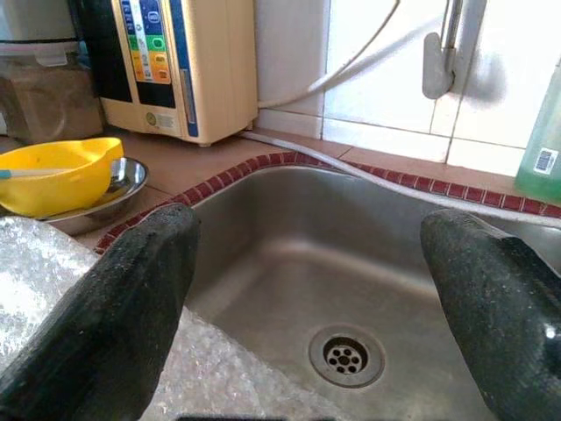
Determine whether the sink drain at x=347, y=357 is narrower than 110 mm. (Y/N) Y
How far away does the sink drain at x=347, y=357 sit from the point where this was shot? The camera is 40.4 cm from the sink drain at x=347, y=357.
